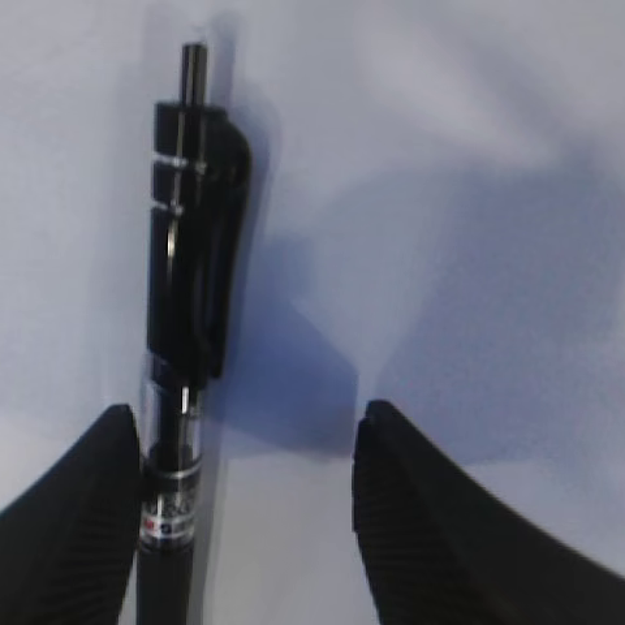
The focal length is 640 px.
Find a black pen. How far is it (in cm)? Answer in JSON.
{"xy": [201, 162], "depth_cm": 10.0}
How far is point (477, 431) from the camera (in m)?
0.125
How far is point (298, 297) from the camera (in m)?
0.118
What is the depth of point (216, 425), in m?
0.128
